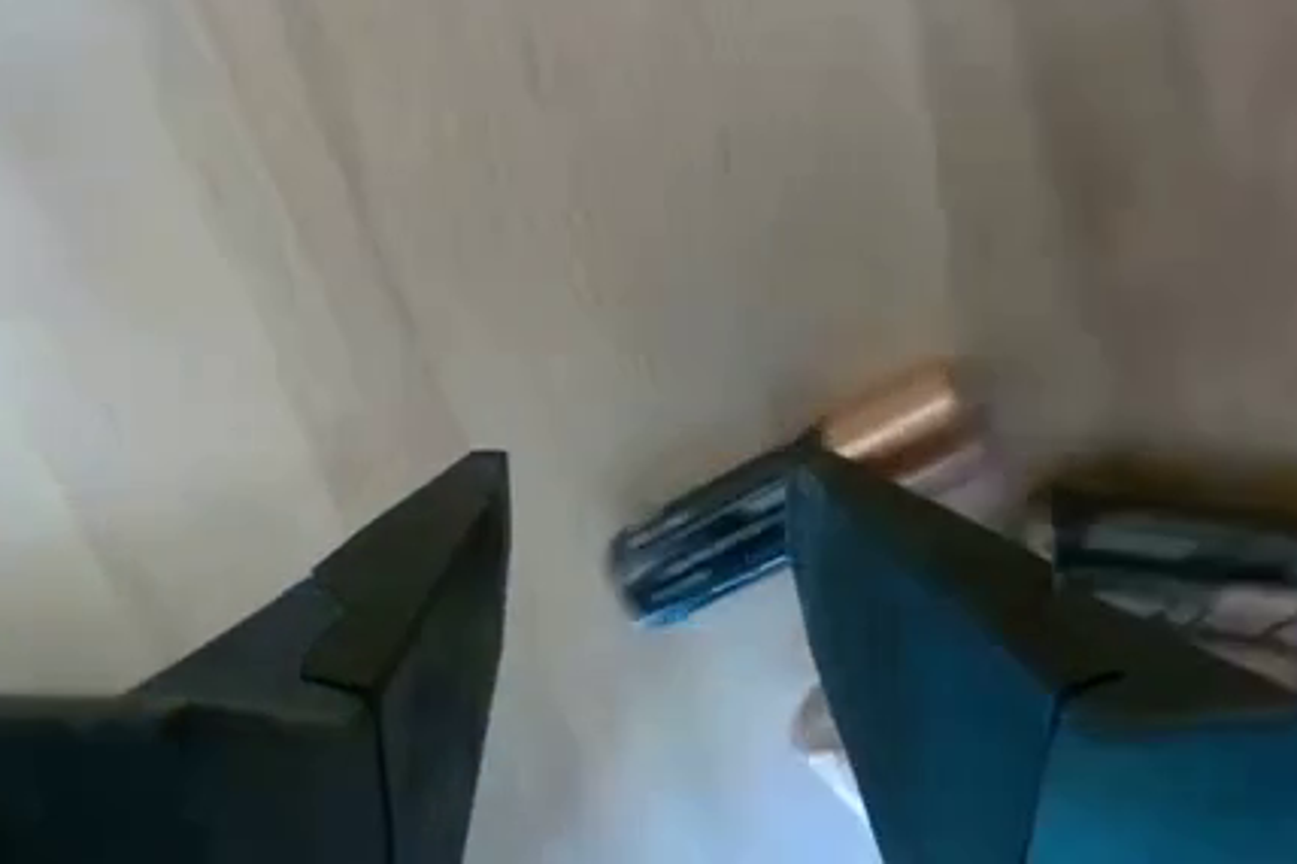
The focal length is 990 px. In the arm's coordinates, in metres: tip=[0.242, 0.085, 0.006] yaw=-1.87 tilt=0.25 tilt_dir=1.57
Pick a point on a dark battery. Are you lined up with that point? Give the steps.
Dark battery: pixel (665, 568)
Going straight down, the gripper lands at: (687, 416)
Gap right in the image ≈ -0.001 m
Gap up in the image ≈ -0.019 m
Image right, in the arm's axes = (cos(yaw), sin(yaw)) = (cos(-1.87), sin(-1.87)) = (-0.295, -0.956)
Image up, in the arm's axes = (-sin(yaw), cos(yaw)) = (0.956, -0.295)
Move = gap right × image right + gap up × image up = -0.001 × (-0.295, -0.956) + (-0.019) × (0.956, -0.295) = (-0.018, 0.007) m
Goal = tip + move = (0.242, 0.085) + (-0.018, 0.007) = (0.224, 0.092) m
Length of the move = √((-0.018)² + 0.007²) = 0.019 m
Lined up (within 0.02 m)? 0.019 < 0.02, so yes
